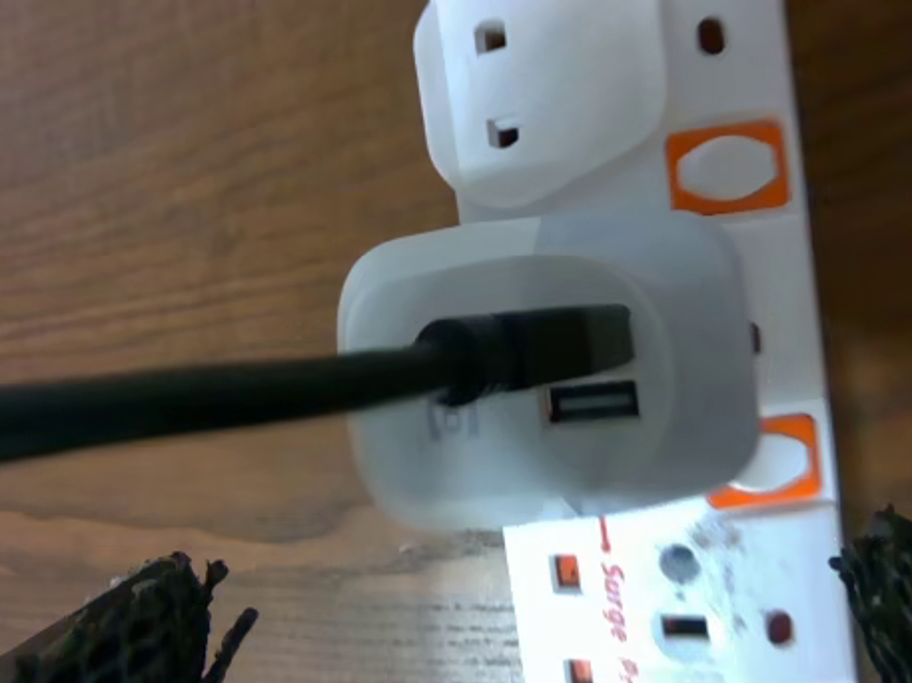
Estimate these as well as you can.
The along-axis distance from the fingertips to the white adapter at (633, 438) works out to 0.8 cm.
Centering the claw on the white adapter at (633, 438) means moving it 1.9 cm right and 2.2 cm up.
